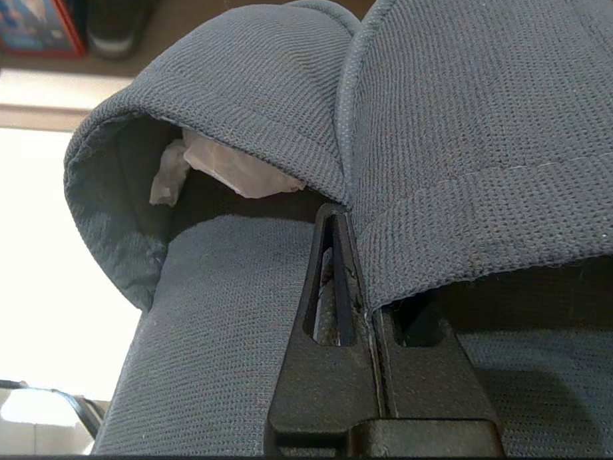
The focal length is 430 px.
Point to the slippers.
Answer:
[478, 120]

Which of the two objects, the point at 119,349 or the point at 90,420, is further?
the point at 119,349

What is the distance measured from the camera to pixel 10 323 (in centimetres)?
65.8

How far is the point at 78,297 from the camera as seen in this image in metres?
0.678

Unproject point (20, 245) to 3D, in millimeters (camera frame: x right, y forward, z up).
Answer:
(-464, 705, -26)

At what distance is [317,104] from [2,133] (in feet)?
2.778

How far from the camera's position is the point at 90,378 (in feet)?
2.076

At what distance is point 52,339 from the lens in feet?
2.137

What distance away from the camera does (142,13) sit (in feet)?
2.495

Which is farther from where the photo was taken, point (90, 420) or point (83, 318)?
point (83, 318)

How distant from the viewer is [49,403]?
40.0 centimetres

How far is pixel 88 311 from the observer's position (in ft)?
2.202

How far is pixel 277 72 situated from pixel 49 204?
72.2cm

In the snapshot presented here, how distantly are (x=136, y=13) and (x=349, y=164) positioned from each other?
30.39 inches

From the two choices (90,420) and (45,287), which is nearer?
(90,420)

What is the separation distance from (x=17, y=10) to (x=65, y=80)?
0.115m

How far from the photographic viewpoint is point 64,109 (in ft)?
2.392

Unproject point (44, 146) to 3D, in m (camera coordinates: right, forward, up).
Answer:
(-0.468, 0.776, 0.149)
